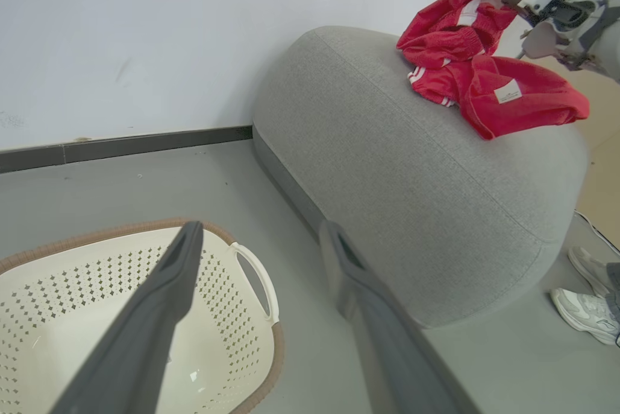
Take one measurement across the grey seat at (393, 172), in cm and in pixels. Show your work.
Physical span ≈ 53.8 cm
Edges: (256, 103), (556, 255)
Span in pixels = √((556 − 256)² + (255 − 103)²) = 336 px
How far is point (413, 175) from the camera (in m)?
0.408
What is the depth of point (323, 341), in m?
0.502
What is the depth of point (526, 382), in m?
0.635
